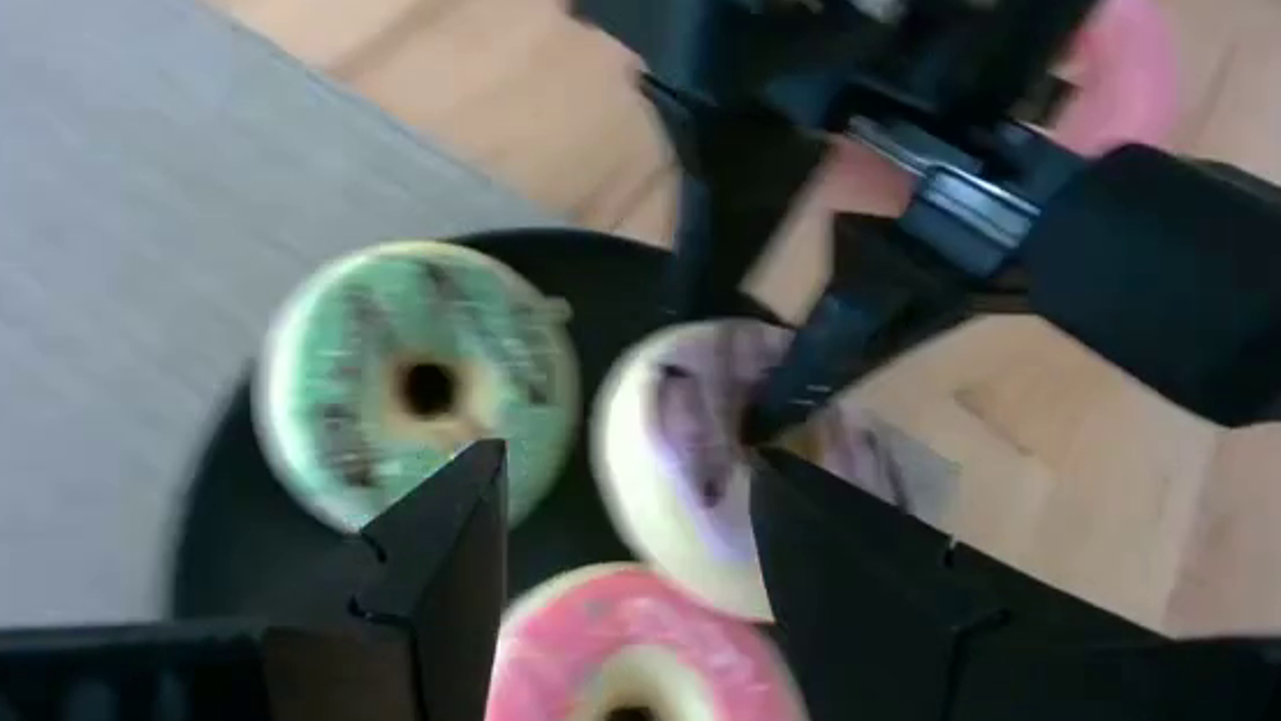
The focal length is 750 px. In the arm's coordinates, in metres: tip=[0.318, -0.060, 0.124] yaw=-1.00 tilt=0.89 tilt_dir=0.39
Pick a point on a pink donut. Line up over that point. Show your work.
Pink donut: at (621, 664)
Where the gripper would land: (543, 587)
Error right in the image ≈ 0.018 m
Error up in the image ≈ -0.016 m
Image right, in the arm's axes = (cos(yaw), sin(yaw)) = (cos(-1.00), sin(-1.00)) = (0.540, -0.841)
Image up, in the arm's axes = (-sin(yaw), cos(yaw)) = (0.841, 0.540)
Move = error right · image right + error up · image up = 0.018 · (0.540, -0.841) + (-0.016) · (0.841, 0.540) = (-0.004, -0.024) m
Target = tip + move = (0.318, -0.060) + (-0.004, -0.024) = (0.314, -0.084) m
Length of the move = √((-0.004)² + (-0.024)²) = 0.024 m
Lined up to begin with (within 0.02 m)? 0.024 ≥ 0.02, so no
